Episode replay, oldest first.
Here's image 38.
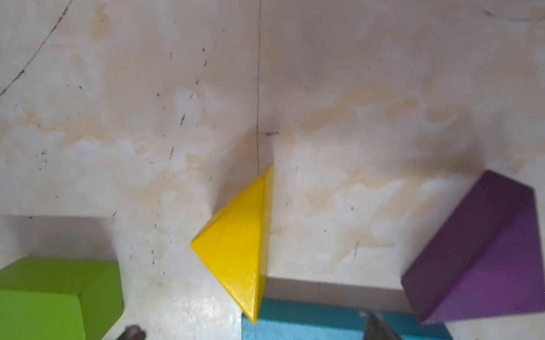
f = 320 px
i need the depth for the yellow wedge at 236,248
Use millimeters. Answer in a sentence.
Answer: Seen from the camera, the yellow wedge at 236,248 lies at a depth of 126 mm.
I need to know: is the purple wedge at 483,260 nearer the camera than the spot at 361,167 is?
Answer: Yes
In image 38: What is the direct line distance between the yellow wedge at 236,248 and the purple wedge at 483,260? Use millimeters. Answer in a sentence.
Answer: A string stretched from the yellow wedge at 236,248 to the purple wedge at 483,260 would measure 89 mm.
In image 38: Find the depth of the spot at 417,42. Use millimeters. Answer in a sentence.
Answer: The spot at 417,42 has a depth from the camera of 130 mm.
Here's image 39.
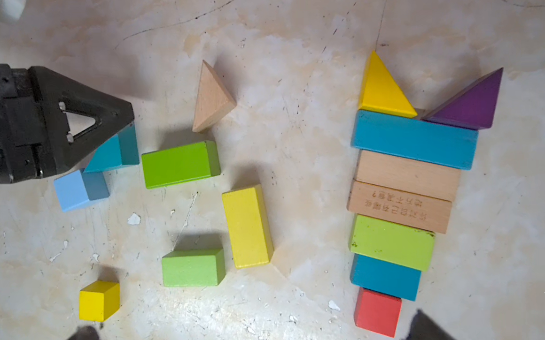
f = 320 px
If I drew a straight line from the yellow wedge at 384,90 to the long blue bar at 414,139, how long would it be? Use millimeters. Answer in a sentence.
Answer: The estimated distance from the long blue bar at 414,139 to the yellow wedge at 384,90 is 45 mm.
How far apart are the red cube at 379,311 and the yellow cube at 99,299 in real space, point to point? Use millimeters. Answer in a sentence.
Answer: The distance from the red cube at 379,311 to the yellow cube at 99,299 is 245 mm.
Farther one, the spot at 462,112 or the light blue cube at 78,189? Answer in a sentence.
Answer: Of the spot at 462,112 and the light blue cube at 78,189, the one farther from the camera is the light blue cube at 78,189.
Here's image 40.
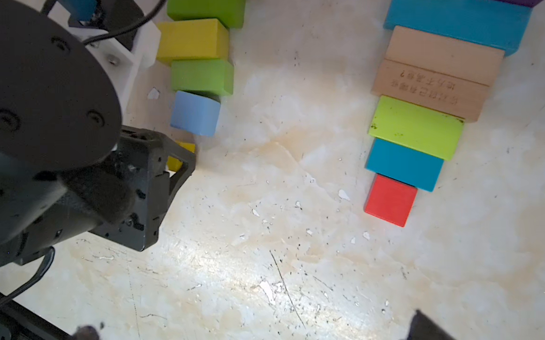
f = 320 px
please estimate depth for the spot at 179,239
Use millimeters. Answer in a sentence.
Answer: The camera's distance to the spot at 179,239 comes out to 303 mm.
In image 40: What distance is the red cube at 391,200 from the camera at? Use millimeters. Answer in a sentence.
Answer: Looking through the camera, the red cube at 391,200 is about 247 mm away.
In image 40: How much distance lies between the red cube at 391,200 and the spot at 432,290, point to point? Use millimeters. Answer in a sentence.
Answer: The 3D distance between the red cube at 391,200 and the spot at 432,290 comes to 76 mm.
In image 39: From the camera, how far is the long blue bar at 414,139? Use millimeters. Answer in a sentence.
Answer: In camera coordinates, the long blue bar at 414,139 has a depth of 257 mm.
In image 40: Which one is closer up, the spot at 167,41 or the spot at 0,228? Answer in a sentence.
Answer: For the spot at 167,41 versus the spot at 0,228, closer to the camera is the spot at 0,228.
